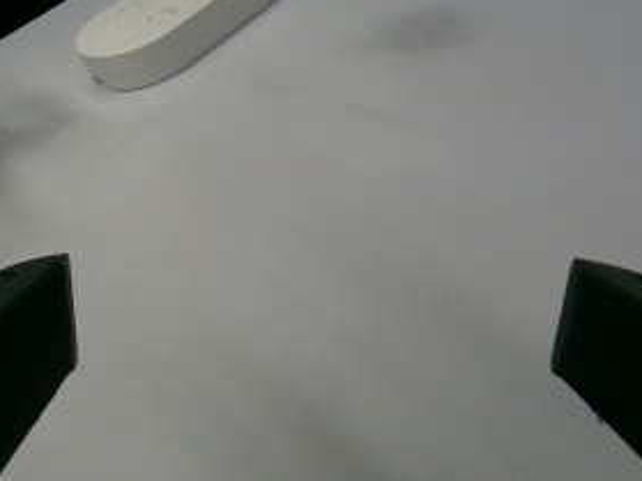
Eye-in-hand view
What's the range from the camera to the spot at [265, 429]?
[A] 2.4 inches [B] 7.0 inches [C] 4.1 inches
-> [B]
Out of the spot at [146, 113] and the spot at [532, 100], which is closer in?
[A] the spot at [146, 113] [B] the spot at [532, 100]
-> [B]
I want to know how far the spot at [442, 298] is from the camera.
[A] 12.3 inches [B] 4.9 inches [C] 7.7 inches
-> [C]
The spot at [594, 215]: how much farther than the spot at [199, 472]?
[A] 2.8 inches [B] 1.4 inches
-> [B]
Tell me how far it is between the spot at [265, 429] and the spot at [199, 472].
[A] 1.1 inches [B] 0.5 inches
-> [A]
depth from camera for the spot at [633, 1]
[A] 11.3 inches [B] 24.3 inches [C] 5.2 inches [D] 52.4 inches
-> [A]
